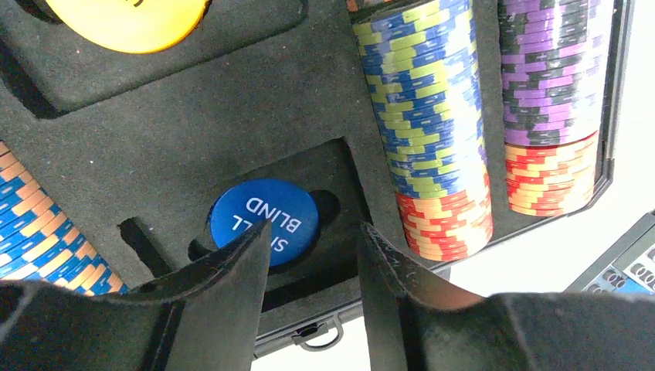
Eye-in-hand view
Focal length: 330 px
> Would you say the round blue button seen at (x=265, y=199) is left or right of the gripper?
Measured against the claw, the round blue button seen at (x=265, y=199) lies left.
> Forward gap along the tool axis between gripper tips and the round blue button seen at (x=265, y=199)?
Looking down the gripper's axis, the fingertips are behind the round blue button seen at (x=265, y=199) by 0.6cm.
